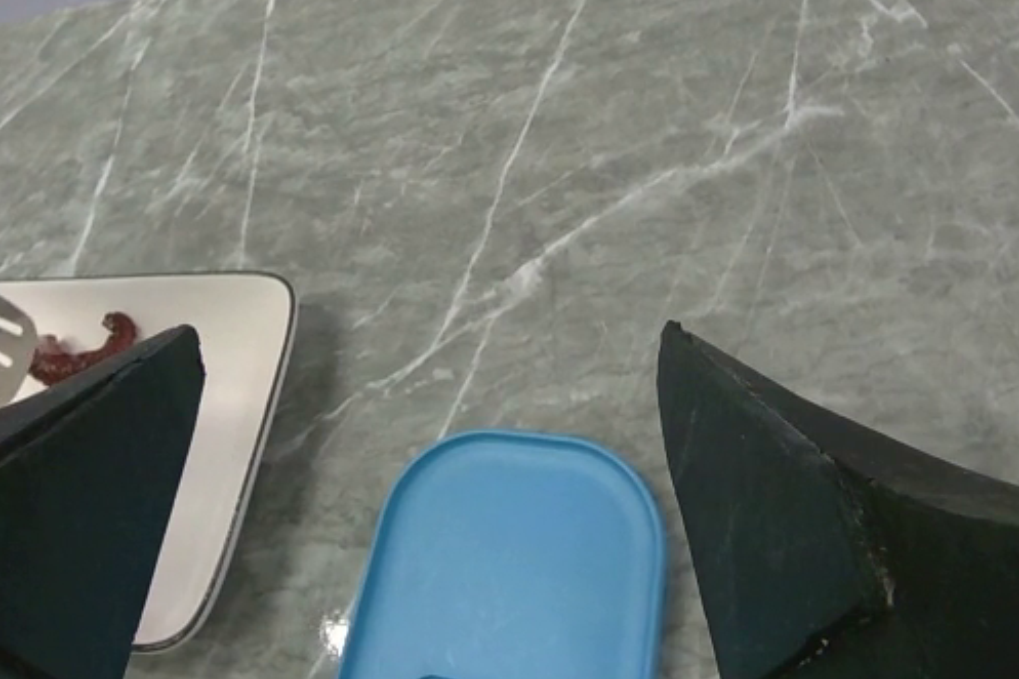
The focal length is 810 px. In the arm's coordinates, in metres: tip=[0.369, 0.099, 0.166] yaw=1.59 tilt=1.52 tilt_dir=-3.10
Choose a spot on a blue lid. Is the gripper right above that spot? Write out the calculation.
Blue lid: at (511, 595)
Spot straight below the gripper: (595, 563)
Offset right in the picture ≈ -0.029 m
Offset up in the picture ≈ -0.007 m
Picture right, in the arm's axes = (cos(yaw), sin(yaw)) = (cos(1.59), sin(1.59)) = (-0.019, 1.000)
Picture up, in the arm's axes = (-sin(yaw), cos(yaw)) = (-1.000, -0.019)
Move = offset right × picture right + offset up × picture up = -0.029 × (-0.019, 1.000) + (-0.007) × (-1.000, -0.019) = (0.008, -0.029) m
New position = tip + move = (0.369, 0.099) + (0.008, -0.029) = (0.377, 0.070) m
Length of the move = √(0.008² + (-0.029)²) = 0.030 m
Lined up (within 0.02 m)? 0.030 ≥ 0.02, so no
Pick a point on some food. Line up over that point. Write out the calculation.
Food: at (56, 360)
Spot straight below the gripper: (595, 563)
Offset right in the picture ≈ -0.237 m
Offset up in the picture ≈ 0.106 m
Picture right, in the arm's axes = (cos(yaw), sin(yaw)) = (cos(1.59), sin(1.59)) = (-0.019, 1.000)
Picture up, in the arm's axes = (-sin(yaw), cos(yaw)) = (-1.000, -0.019)
Move = offset right × picture right + offset up × picture up = -0.237 × (-0.019, 1.000) + 0.106 × (-1.000, -0.019) = (-0.101, -0.239) m
New position = tip + move = (0.369, 0.099) + (-0.101, -0.239) = (0.268, -0.140) m
Length of the move = √((-0.101)² + (-0.239)²) = 0.259 m
Lined up to begin with (within 0.02 m)? 0.259 ≥ 0.02, so no
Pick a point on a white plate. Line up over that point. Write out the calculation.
White plate: at (242, 312)
Spot straight below the gripper: (595, 563)
Offset right in the picture ≈ -0.142 m
Offset up in the picture ≈ 0.115 m
Picture right, in the arm's axes = (cos(yaw), sin(yaw)) = (cos(1.59), sin(1.59)) = (-0.019, 1.000)
Picture up, in the arm's axes = (-sin(yaw), cos(yaw)) = (-1.000, -0.019)
Move = offset right × picture right + offset up × picture up = -0.142 × (-0.019, 1.000) + 0.115 × (-1.000, -0.019) = (-0.112, -0.144) m
New position = tip + move = (0.369, 0.099) + (-0.112, -0.144) = (0.257, -0.045) m
Length of the move = √((-0.112)² + (-0.144)²) = 0.182 m
Lined up to begin with (within 0.02 m)? 0.182 ≥ 0.02, so no
